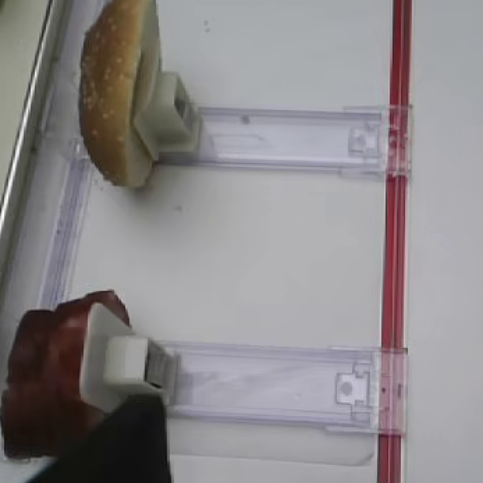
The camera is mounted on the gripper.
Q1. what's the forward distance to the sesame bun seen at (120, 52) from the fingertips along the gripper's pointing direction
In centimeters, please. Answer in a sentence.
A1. The forward distance from the fingertips along the gripper's axis to the sesame bun seen at (120, 52) is 19 centimeters.

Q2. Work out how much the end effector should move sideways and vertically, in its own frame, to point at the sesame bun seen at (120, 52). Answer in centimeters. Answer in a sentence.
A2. The sideways and vertical offset from the gripper's axis to the sesame bun seen at (120, 52) is 8 centimeters left and 5 centimeters up.

